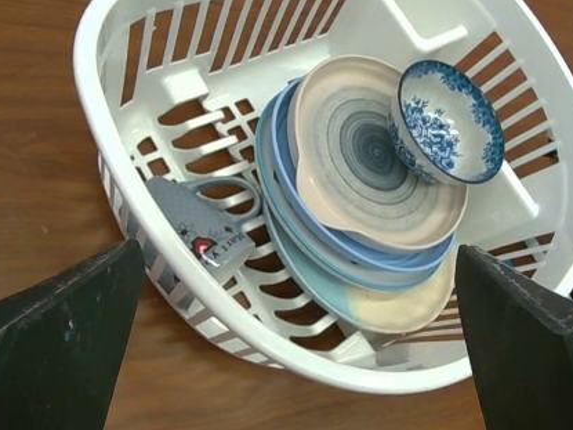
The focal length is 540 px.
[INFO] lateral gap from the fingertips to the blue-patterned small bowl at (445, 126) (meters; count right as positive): 0.124
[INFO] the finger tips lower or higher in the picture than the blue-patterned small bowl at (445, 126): lower
